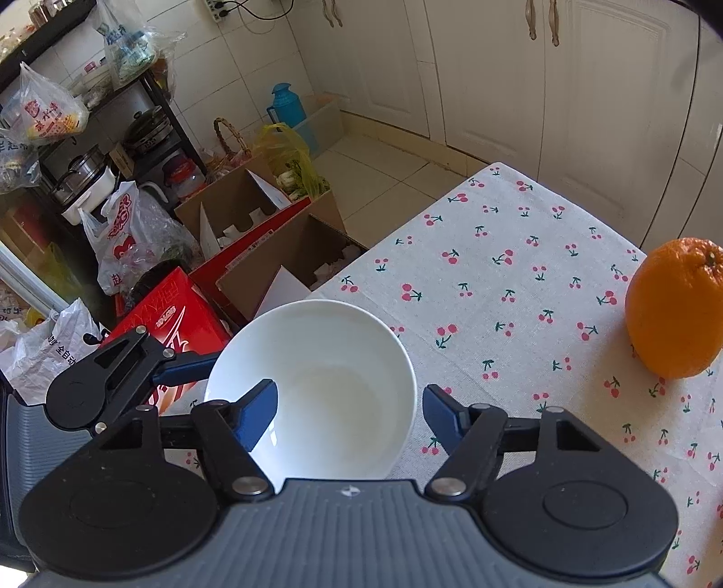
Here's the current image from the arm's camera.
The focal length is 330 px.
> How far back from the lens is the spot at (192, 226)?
882mm.
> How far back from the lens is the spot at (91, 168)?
830mm.
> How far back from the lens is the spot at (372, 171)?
1255mm.
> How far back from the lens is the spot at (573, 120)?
594mm.
